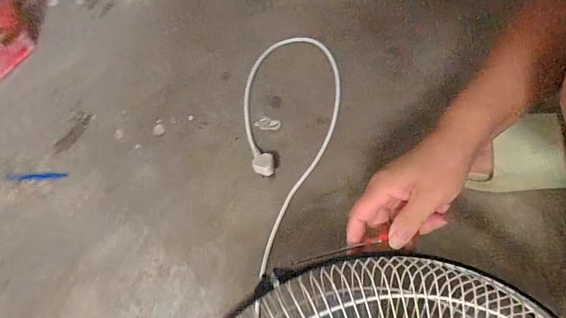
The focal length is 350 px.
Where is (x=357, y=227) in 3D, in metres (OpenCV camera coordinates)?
(0.070, 0.064, 0.330)

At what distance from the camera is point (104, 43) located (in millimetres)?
591

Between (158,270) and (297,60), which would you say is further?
(297,60)

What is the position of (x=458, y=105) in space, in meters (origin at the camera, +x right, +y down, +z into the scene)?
(0.164, -0.050, 0.330)

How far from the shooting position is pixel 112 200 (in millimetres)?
531

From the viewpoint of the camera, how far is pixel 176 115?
0.556 meters

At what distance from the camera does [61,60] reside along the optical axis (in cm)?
58.6

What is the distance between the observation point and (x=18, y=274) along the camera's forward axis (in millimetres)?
500

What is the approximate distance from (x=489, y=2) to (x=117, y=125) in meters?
0.577

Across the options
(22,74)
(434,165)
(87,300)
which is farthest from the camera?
(22,74)

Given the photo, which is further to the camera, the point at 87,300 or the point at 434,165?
the point at 87,300

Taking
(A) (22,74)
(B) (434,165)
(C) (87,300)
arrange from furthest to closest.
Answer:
(A) (22,74) → (C) (87,300) → (B) (434,165)

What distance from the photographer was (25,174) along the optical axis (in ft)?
1.768

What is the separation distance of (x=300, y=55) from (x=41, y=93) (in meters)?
0.428

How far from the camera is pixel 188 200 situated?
0.531 meters

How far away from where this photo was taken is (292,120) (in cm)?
55.4

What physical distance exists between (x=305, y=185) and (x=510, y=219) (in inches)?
12.50

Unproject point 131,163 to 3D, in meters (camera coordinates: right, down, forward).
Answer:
(-0.231, 0.007, 0.538)

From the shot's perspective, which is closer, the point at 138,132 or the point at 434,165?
the point at 434,165

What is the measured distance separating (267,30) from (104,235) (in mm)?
434

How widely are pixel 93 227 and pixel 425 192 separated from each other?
46.7 cm

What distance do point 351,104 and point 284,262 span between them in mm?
266

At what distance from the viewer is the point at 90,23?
59.3 cm
